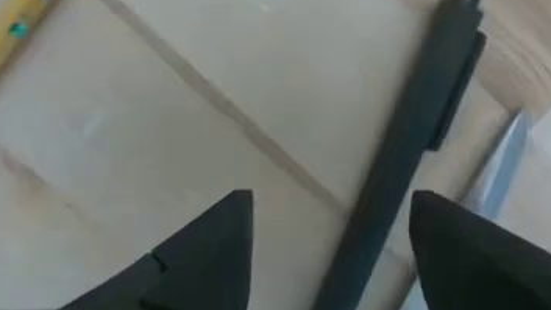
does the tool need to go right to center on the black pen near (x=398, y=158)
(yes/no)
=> Yes.
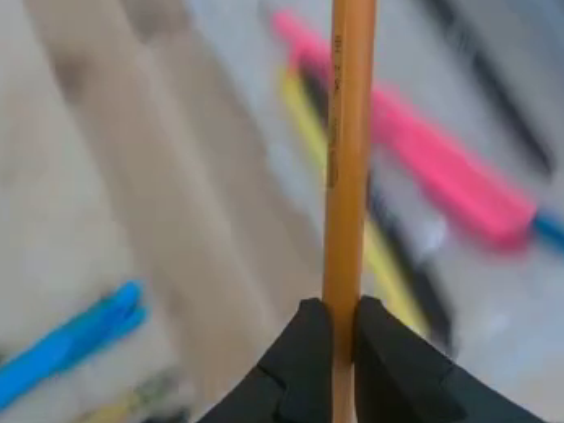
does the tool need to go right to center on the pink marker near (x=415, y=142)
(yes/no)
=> Yes.
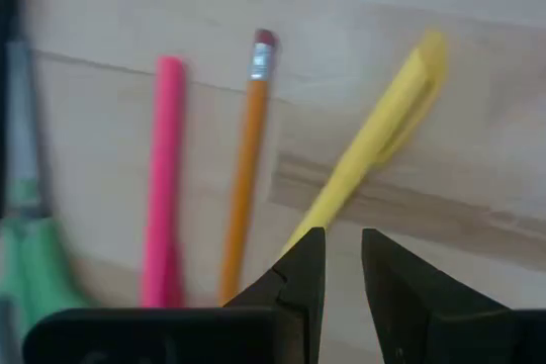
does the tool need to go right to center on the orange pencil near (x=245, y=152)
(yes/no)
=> No.
